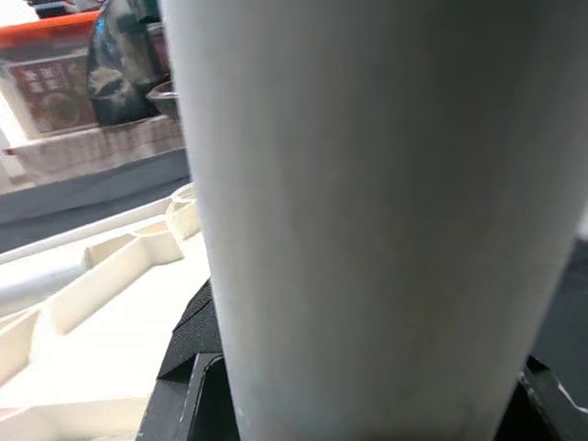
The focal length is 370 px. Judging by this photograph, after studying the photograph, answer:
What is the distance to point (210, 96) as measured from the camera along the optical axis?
1.64 inches

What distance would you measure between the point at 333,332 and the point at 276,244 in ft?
0.045

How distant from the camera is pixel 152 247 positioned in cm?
33.2

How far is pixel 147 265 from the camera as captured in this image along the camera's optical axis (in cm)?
32.8

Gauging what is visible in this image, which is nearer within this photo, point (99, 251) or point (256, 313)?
point (256, 313)

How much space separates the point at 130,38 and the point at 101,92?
151 mm

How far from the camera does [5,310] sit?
0.272m

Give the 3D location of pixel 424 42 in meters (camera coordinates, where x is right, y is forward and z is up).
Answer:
(0.012, 0.034, 0.016)

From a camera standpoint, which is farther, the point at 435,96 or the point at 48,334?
the point at 48,334

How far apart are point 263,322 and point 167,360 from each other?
0.026 metres

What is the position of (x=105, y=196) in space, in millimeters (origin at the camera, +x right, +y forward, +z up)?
(-279, 545, 27)

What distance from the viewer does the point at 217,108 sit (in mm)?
42

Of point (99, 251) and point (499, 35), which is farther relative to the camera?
point (99, 251)

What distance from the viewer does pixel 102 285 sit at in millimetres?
300

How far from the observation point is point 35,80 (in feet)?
2.919

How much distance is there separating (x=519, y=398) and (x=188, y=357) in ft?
0.187

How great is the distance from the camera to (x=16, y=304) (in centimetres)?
27.3

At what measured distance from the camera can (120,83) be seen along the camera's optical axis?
924 millimetres

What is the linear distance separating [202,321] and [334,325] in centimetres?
3.4

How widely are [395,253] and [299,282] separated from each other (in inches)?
0.48

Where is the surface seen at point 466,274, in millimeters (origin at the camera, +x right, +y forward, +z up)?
(20, 44, -7)
